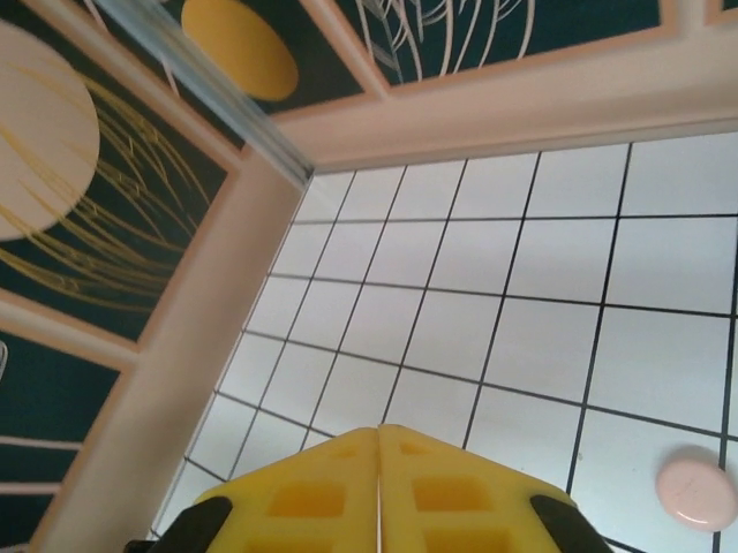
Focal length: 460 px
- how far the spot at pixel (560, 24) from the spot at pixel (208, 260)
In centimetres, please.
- 58.2cm
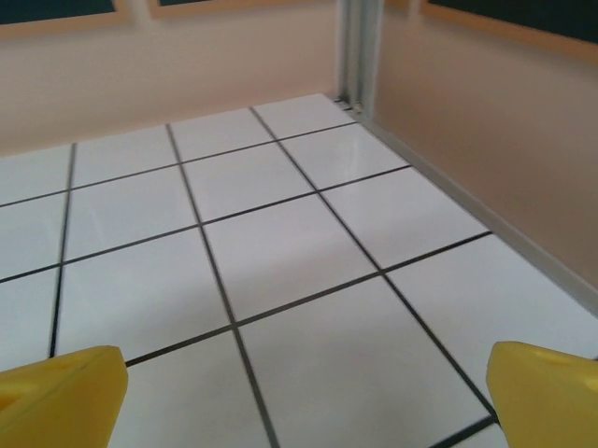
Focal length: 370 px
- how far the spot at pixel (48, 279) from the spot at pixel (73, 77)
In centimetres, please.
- 25.1cm
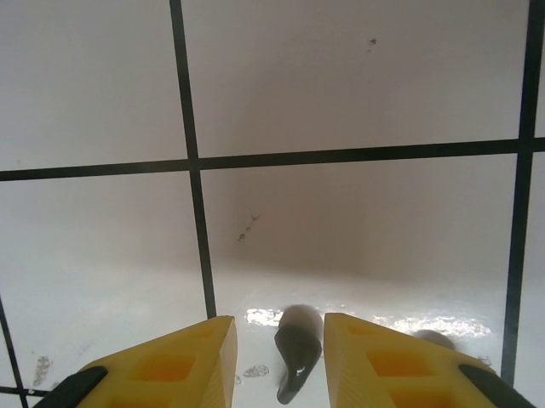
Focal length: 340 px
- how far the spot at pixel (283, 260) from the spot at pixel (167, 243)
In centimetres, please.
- 4.3cm
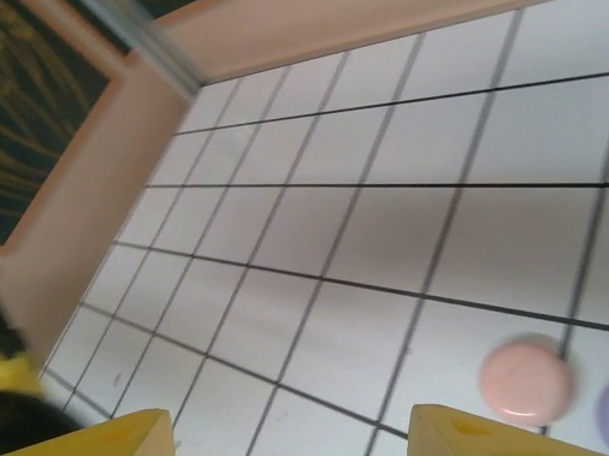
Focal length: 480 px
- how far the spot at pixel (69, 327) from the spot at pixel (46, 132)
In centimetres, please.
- 28.7cm
